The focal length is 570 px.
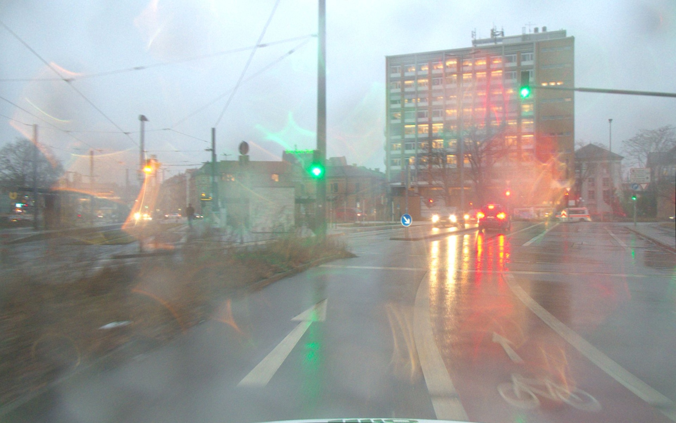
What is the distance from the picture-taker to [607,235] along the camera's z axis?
5497cm

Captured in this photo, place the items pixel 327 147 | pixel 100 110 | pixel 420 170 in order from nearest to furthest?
1. pixel 327 147
2. pixel 100 110
3. pixel 420 170

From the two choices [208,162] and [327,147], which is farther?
[208,162]

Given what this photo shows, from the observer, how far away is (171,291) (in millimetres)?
7437

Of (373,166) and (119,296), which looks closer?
(119,296)

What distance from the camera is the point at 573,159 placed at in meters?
56.0

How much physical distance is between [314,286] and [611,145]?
51.3m

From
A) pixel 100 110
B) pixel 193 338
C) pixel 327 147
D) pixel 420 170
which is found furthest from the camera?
pixel 420 170

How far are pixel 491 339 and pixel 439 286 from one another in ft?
69.4

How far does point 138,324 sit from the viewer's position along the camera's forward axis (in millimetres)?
6279

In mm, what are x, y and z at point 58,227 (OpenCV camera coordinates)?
(-3819, 246, 7626)

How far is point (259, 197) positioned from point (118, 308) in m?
29.3

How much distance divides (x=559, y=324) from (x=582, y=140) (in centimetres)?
5240

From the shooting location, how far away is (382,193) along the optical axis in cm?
2851

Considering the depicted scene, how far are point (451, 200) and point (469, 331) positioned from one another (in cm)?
2103

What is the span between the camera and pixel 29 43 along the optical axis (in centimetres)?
484

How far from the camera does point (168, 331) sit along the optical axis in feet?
22.0

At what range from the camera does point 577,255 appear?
55.9 m

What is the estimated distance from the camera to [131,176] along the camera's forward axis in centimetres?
2317

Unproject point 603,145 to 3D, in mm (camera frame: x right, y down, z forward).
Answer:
(25130, -5729, 55030)

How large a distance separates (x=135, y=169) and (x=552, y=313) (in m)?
15.8

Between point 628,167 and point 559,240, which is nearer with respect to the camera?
point 628,167

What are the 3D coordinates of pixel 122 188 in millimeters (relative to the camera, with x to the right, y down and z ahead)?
(-7802, -667, 20081)
